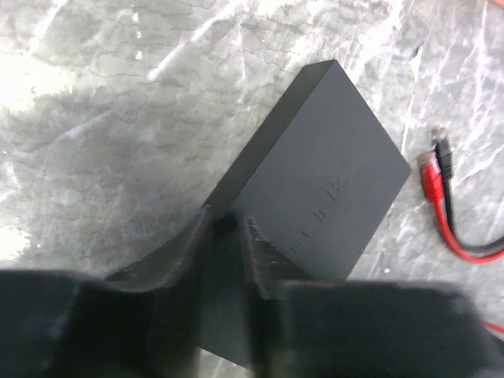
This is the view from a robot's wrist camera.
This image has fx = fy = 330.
the spare red connector near (429, 175) left-right relation to gripper	Right
the switch near (322, 171) L-R distance from jaws	Right by 2.0 inches
the spare red connector near (429, 175) forward distance from tips along the gripper's axis	3.4 inches
the switch near (322, 171) approach depth from the gripper tips	1.4 inches
